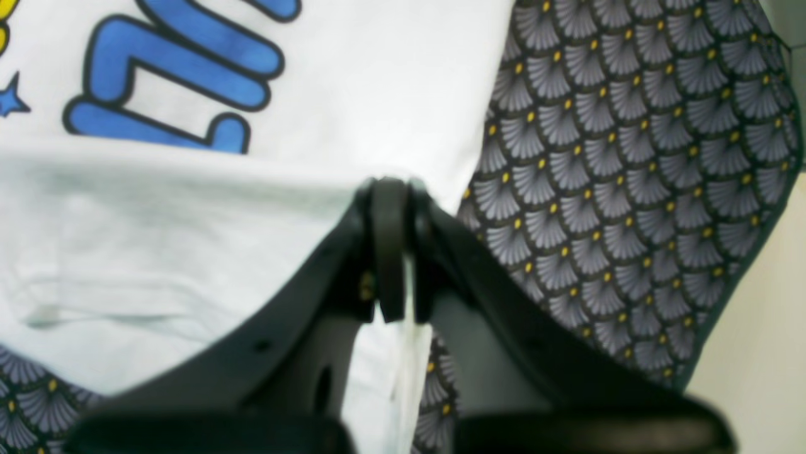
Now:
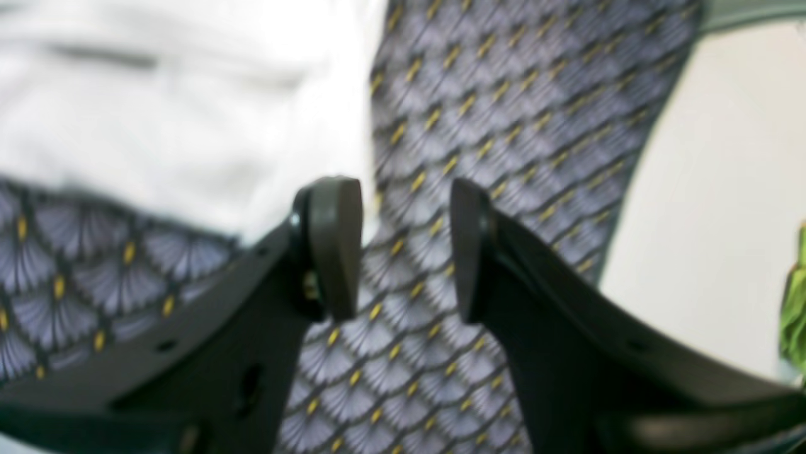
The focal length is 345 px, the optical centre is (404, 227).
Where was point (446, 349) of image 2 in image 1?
out of view
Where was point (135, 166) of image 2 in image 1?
hidden
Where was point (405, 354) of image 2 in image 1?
out of view
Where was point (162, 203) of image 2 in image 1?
hidden
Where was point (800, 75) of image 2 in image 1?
out of view
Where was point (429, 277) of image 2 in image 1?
hidden
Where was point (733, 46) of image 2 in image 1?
out of view
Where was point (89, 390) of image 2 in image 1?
on the gripper
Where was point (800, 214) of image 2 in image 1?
out of view
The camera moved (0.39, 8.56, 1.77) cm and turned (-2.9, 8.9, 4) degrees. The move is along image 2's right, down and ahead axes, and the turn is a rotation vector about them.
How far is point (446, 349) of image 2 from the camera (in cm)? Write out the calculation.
Same point in image 1: out of view, so can't triangulate
Depth ≈ 21.4 cm
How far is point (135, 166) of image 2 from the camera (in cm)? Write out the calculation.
Same point in image 1: hidden, so can't triangulate
Depth ≈ 14.4 cm
